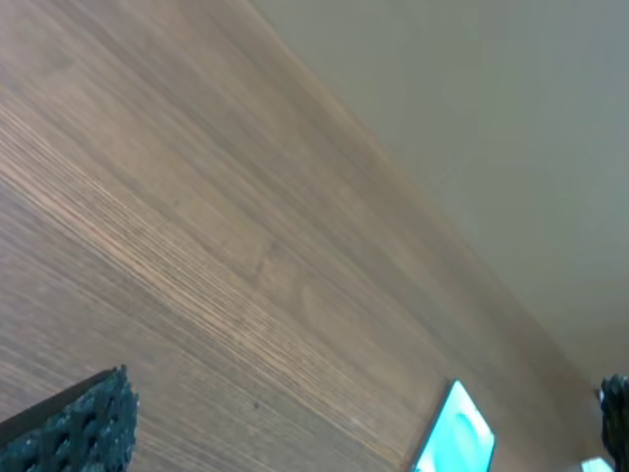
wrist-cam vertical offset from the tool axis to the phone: down: 26.5cm
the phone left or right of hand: right
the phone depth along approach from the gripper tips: 18.8cm
